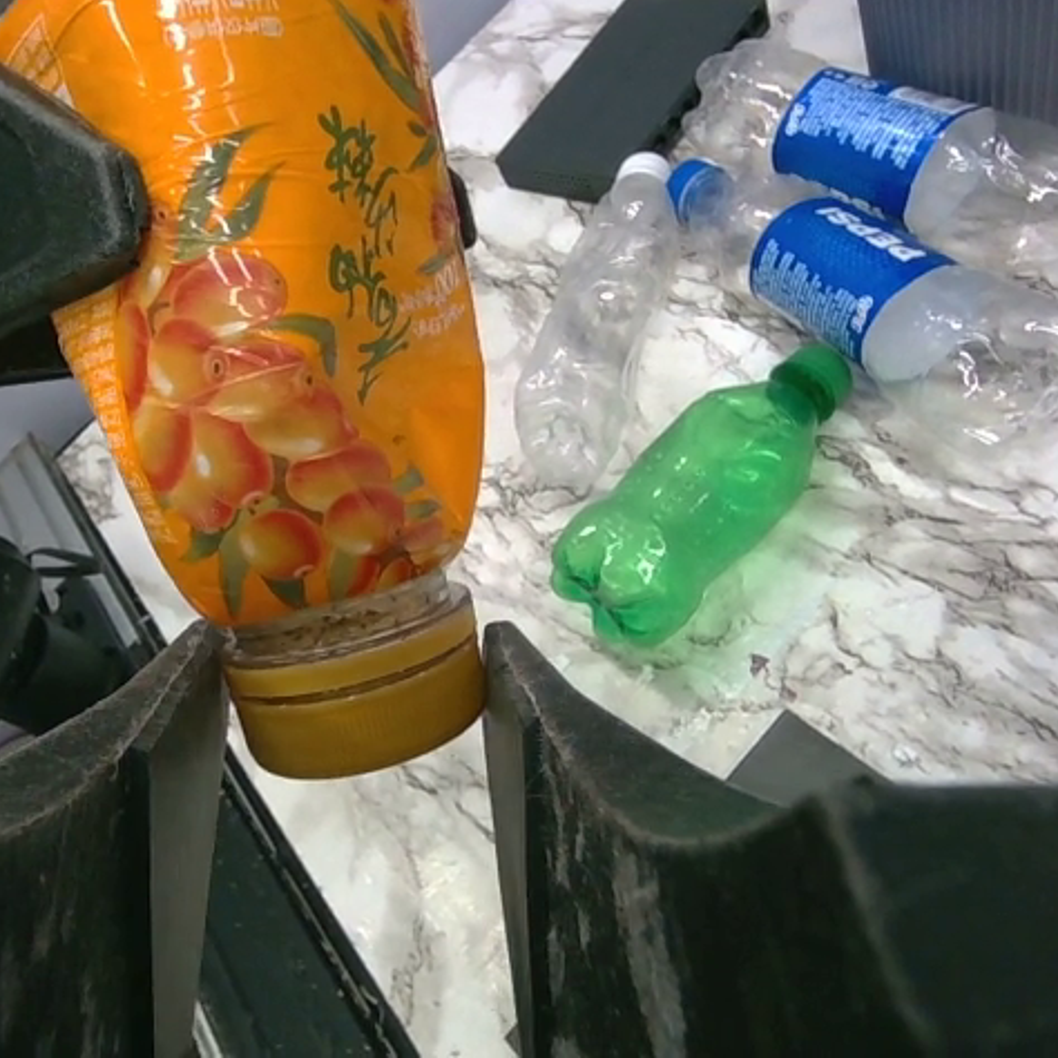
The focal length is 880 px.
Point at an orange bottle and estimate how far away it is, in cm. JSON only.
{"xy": [282, 371], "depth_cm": 10.6}
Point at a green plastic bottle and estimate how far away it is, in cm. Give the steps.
Pixel: (639, 556)
Opposite edges: (662, 437), (763, 538)
Size in the image = sqrt((763 - 662)^2 + (538 - 437)^2) = 143 px
Physical size: about 5.8 cm
Distance = focal length * physical size / size in the image = 880 * 5.8 / 143 = 35.7 cm
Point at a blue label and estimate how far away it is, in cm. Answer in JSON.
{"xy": [826, 264], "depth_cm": 36.8}
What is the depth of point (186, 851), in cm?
10.7
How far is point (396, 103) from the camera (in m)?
0.11
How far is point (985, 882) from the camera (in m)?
0.03
